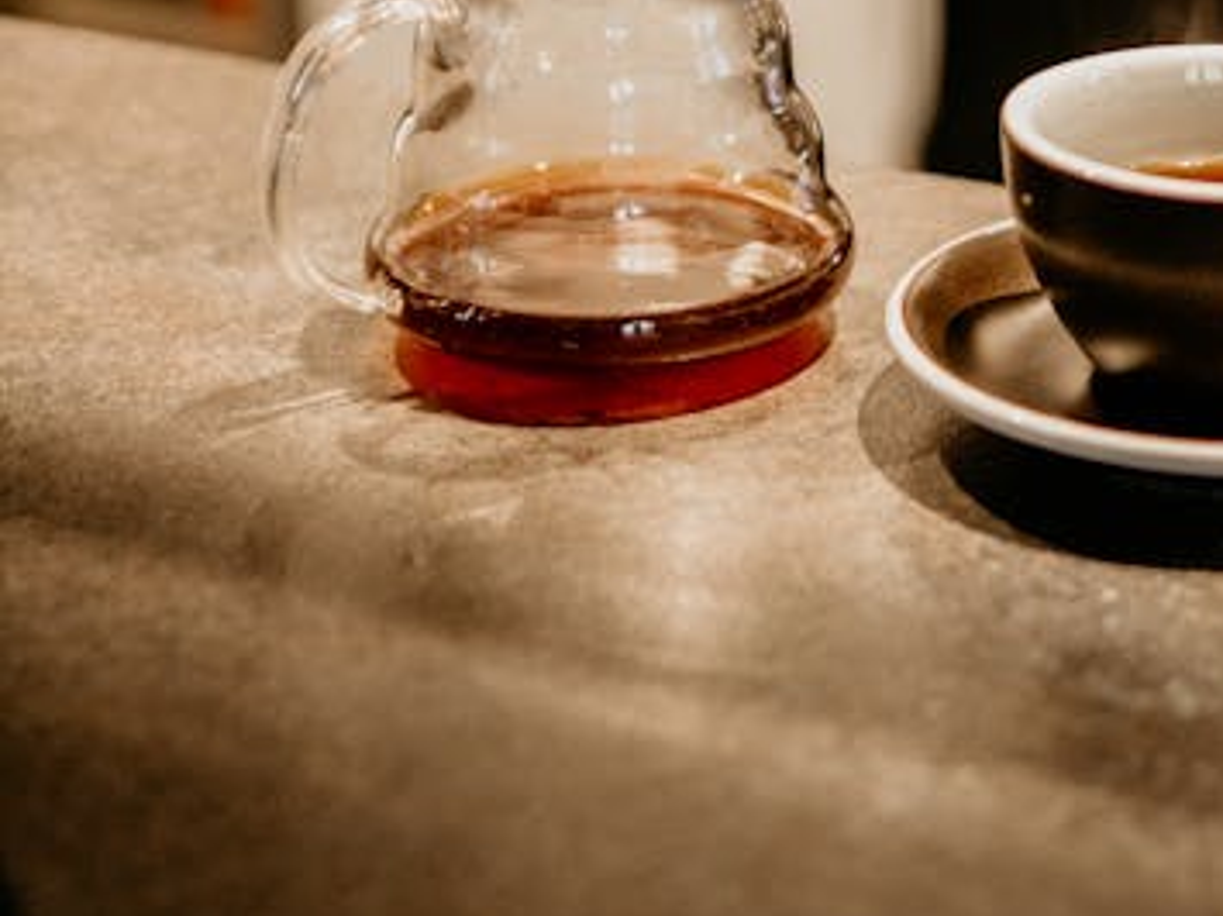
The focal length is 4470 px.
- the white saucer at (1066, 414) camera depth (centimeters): 114.8
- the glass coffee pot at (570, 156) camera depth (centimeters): 121.1
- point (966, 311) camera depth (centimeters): 119.6
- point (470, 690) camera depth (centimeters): 107.7
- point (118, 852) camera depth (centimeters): 103.5
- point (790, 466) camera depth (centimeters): 115.5
